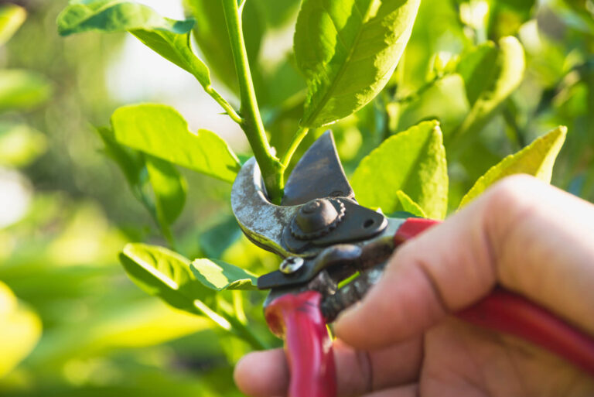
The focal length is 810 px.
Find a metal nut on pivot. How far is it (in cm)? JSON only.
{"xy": [316, 219], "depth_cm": 25.8}
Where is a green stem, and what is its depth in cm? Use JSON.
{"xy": [294, 145], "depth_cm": 27.0}
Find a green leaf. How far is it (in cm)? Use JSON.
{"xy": [173, 140], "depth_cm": 29.7}
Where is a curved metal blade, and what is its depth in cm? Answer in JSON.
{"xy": [259, 210], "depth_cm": 27.6}
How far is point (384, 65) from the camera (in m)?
0.253
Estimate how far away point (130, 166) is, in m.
0.342
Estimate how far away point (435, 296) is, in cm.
23.5
